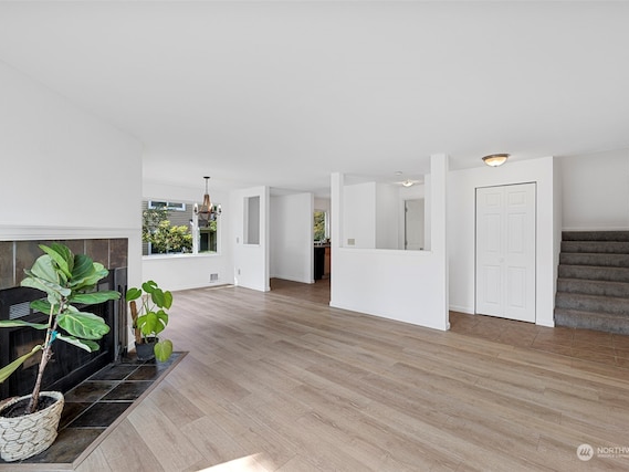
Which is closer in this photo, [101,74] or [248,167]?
[101,74]

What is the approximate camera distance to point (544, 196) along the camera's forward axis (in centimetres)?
442

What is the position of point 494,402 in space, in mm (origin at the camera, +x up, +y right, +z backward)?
(-1312, 1410, -2408)

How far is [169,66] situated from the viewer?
194 cm

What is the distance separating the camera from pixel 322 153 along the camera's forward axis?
13.6 ft

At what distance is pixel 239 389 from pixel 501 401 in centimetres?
213

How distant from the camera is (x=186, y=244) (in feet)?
23.3

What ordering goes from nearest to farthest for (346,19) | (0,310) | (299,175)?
(346,19) → (0,310) → (299,175)

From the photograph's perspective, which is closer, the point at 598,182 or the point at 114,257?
the point at 114,257

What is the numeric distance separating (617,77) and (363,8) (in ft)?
6.54

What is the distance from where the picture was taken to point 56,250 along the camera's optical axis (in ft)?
5.93

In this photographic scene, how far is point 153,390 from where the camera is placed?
2527 mm

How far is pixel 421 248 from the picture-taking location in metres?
7.51

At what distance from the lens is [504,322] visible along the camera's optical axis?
464 centimetres

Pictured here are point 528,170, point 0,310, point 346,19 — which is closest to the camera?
point 346,19

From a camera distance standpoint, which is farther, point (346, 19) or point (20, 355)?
point (20, 355)

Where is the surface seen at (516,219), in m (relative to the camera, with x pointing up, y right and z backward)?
(0.25, 3.10, -4.72)

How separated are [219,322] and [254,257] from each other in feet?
9.32

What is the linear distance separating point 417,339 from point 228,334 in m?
2.45

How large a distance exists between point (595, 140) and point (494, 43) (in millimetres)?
2951

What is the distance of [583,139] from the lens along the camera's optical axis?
359cm

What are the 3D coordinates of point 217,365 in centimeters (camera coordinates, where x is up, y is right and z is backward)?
(-133, -100, -304)

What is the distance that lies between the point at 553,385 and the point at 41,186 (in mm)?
4540
